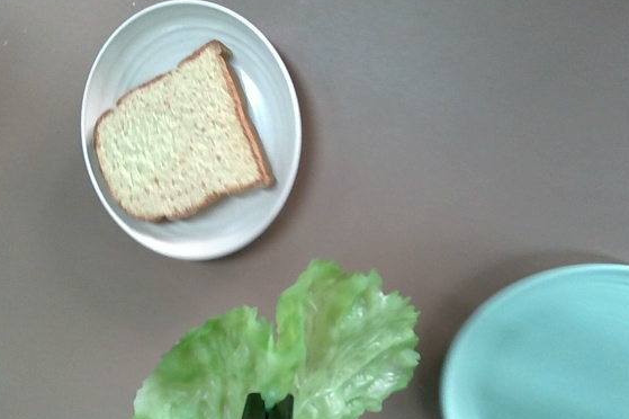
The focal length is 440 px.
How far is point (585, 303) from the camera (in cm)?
29.7
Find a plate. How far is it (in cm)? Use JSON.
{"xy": [159, 35], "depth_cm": 34.6}
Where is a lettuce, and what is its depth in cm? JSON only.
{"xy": [339, 353], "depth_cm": 15.9}
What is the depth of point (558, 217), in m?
0.299
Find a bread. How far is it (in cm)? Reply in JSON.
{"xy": [177, 144], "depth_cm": 34.9}
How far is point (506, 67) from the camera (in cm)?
29.2
